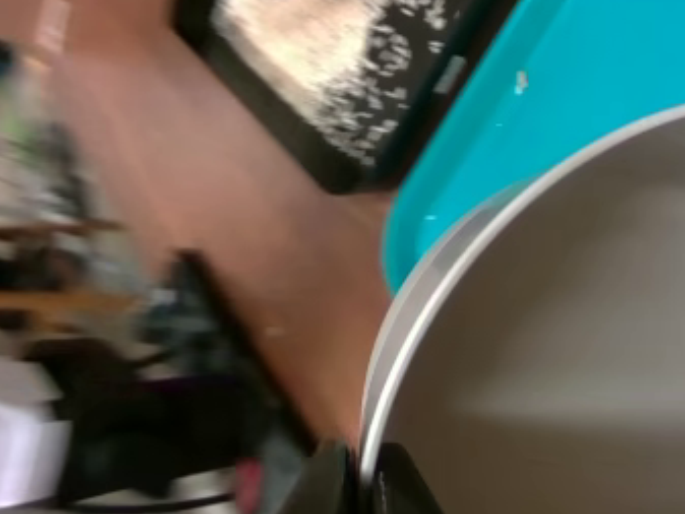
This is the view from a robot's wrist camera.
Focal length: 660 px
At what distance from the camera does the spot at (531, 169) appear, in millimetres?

338 millimetres

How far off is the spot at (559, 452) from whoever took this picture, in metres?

0.138 metres

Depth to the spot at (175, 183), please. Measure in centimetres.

58.4 centimetres

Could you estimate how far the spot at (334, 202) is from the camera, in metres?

0.444 metres

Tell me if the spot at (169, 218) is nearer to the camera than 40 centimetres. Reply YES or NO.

NO

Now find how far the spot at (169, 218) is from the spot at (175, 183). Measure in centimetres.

3.1 centimetres

